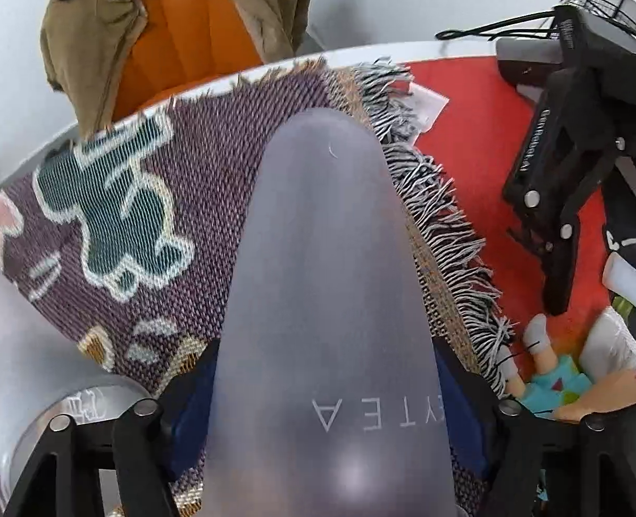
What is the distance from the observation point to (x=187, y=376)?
0.087 meters

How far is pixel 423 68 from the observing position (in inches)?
8.38

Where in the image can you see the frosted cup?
(321, 318)

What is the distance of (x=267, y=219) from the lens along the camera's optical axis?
0.117 meters

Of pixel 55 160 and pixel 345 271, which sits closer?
pixel 345 271

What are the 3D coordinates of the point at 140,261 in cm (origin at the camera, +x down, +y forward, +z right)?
(0.2, 16.1, -9.9)

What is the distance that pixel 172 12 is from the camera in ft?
1.573

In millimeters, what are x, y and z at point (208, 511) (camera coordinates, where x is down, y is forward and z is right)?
(65, 61, -29)

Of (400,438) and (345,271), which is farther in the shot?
(345,271)

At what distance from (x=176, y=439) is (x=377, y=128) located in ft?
0.555

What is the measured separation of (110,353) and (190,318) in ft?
0.182

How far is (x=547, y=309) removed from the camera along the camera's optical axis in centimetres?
14.1

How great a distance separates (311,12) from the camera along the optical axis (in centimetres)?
110.0

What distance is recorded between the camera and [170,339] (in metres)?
0.145

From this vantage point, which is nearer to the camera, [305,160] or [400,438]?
[400,438]

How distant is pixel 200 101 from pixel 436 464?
0.665ft

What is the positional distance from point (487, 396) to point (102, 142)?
225 mm

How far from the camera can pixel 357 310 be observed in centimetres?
9.1
